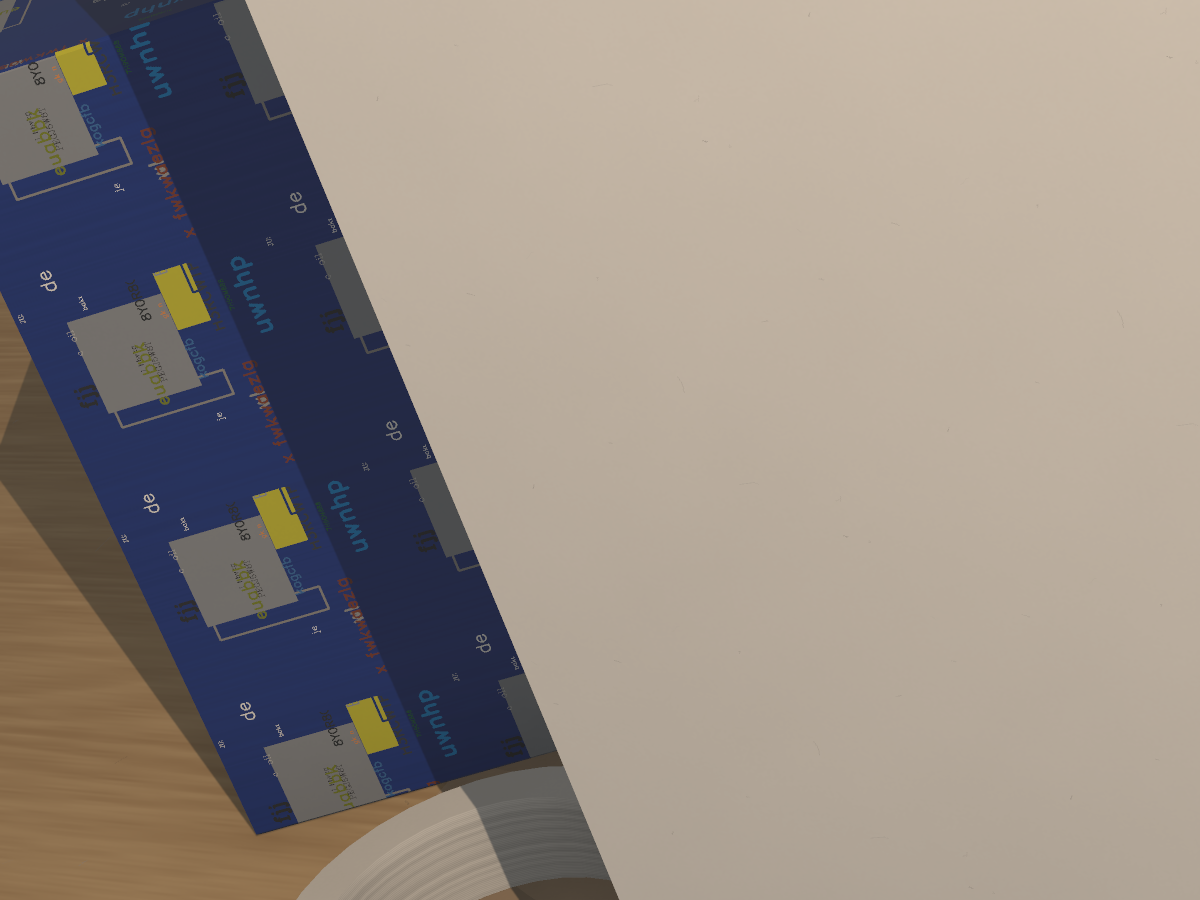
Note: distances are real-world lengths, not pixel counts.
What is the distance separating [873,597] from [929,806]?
0.148 ft

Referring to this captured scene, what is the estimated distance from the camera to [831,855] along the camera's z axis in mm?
618

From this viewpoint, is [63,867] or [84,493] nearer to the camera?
[63,867]

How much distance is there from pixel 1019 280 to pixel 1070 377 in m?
0.019

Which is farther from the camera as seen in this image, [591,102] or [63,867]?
[63,867]

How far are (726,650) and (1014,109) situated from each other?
4.82 inches

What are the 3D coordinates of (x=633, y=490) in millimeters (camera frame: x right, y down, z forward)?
(6, 7, 586)

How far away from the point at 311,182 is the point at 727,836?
0.745ft

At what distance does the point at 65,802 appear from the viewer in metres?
0.920

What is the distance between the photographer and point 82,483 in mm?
1095

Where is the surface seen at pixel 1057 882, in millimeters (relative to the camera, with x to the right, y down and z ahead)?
(81, 77, 605)

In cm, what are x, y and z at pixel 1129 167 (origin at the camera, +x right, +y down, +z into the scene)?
(8.1, -4.3, 52.4)

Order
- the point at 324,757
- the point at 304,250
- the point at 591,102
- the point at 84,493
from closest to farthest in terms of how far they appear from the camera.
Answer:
the point at 591,102 → the point at 304,250 → the point at 324,757 → the point at 84,493

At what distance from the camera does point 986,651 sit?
582 mm

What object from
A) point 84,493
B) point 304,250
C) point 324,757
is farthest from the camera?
point 84,493

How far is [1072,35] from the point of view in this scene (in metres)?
0.515

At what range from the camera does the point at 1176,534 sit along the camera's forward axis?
1.831 feet

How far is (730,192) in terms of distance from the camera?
21.58 inches

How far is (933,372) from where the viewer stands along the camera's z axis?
555 mm

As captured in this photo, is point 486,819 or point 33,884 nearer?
point 486,819

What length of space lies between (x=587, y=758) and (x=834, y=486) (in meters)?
0.082

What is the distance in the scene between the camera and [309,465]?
819 mm

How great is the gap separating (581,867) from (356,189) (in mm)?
276
